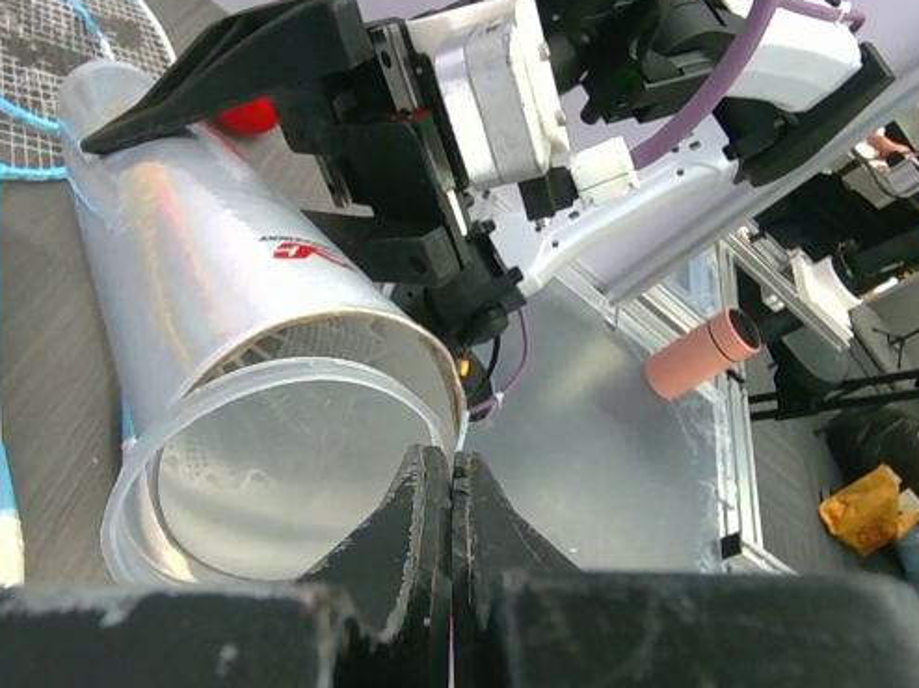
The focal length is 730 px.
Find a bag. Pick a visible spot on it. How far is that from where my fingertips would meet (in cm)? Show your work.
Where the fingertips would meet: at (446, 454), depth ~ 14.9 cm
Bag: at (867, 514), depth ~ 306.3 cm
Forward = object depth - fingertip depth = 306.3 - 14.9 = 291.4 cm
Right of the fingertips ~ 171.4 cm
Down from the fingertips ~ 61.4 cm
Total distance = sqrt(forward**2 + right**2 + down**2) = sqrt(291.4**2 + 171.4**2 + 61.4**2) = 343.6 cm
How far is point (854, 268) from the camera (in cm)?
140.5
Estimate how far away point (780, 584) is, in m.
0.034
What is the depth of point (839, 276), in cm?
142.7
